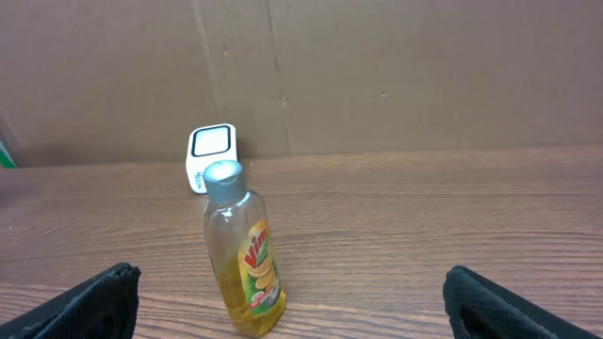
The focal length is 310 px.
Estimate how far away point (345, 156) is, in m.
0.62
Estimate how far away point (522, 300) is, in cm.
7.0
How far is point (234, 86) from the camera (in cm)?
61.9
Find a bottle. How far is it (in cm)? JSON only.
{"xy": [236, 221], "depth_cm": 24.0}
